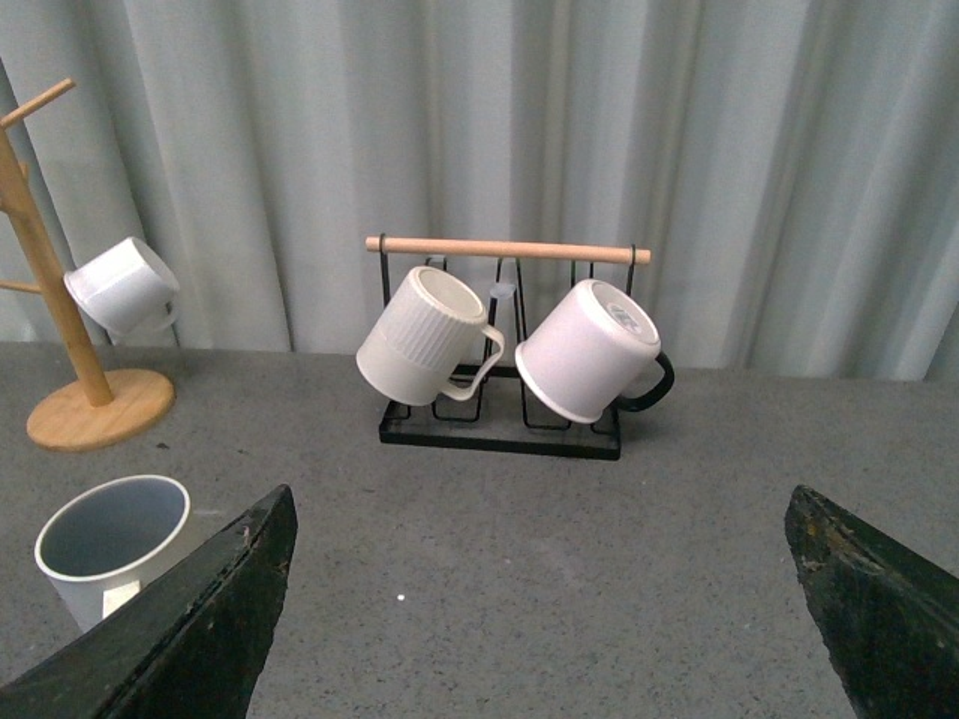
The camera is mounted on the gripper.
1. What is the fingertip distance to the cup at [424, 333]? Round it.
38 centimeters
